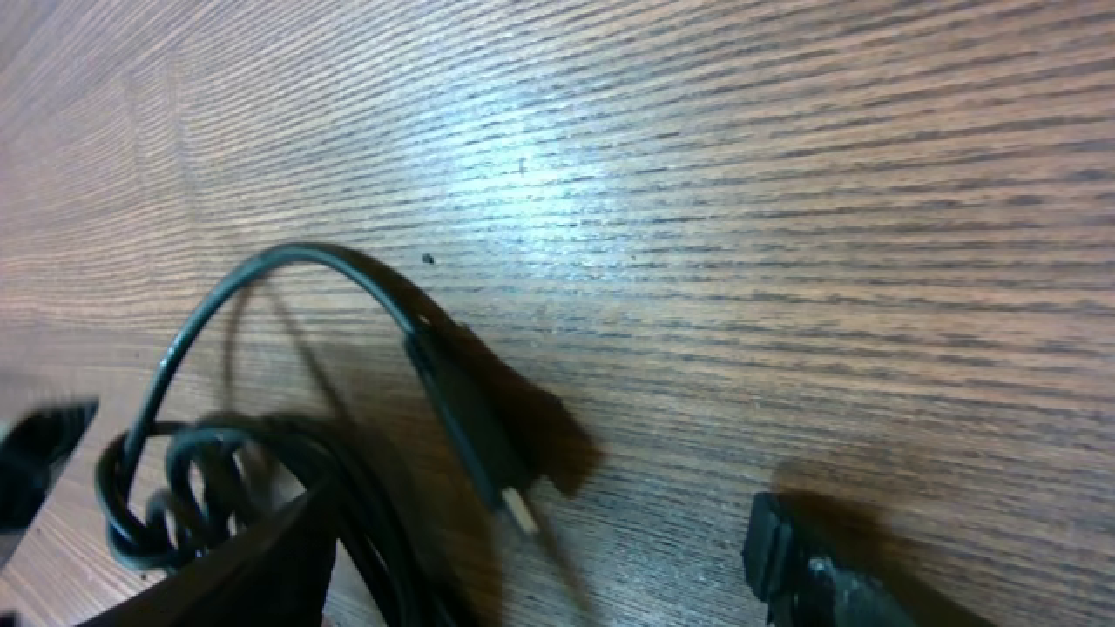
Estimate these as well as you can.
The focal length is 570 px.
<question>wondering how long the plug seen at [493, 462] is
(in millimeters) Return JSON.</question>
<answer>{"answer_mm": 54}</answer>
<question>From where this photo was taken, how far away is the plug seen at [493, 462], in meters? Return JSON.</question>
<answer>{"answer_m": 0.120}</answer>
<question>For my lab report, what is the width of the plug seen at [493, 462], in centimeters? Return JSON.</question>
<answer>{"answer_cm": 1.0}</answer>
